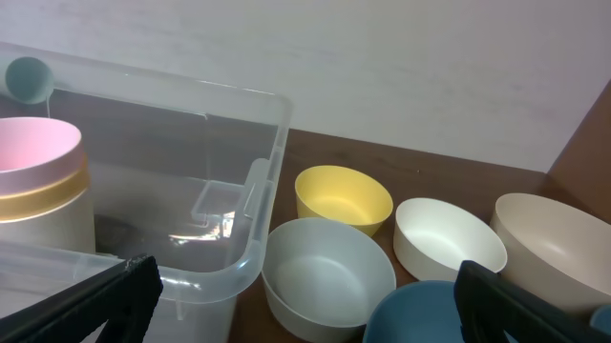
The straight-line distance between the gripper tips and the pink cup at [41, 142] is 0.230 m.
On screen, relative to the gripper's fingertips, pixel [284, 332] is lower.
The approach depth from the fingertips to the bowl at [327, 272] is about 0.168 m.
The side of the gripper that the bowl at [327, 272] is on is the right.
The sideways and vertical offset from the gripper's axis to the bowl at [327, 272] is 0.024 m to the right and 0.152 m down.
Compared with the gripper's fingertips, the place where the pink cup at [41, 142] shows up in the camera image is higher.
